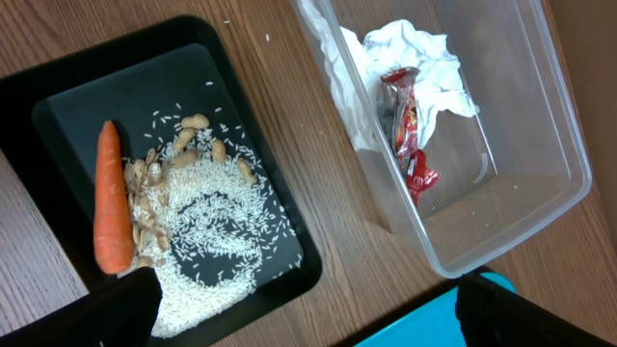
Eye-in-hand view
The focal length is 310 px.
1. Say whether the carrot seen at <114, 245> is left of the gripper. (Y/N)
Y.
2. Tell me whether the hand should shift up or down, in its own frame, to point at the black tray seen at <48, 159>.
Down.
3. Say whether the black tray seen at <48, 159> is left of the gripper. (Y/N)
Y.
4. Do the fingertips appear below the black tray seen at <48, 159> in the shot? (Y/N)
Y.
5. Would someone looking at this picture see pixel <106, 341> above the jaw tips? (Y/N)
N.
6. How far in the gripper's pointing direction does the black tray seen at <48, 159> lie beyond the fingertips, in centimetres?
Around 18.0 centimetres.
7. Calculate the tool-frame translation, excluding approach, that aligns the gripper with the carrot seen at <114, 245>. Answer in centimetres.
16.9 centimetres to the left, then 10.0 centimetres down.
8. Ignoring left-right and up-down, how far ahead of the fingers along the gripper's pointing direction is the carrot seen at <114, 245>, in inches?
Around 5.6 inches.
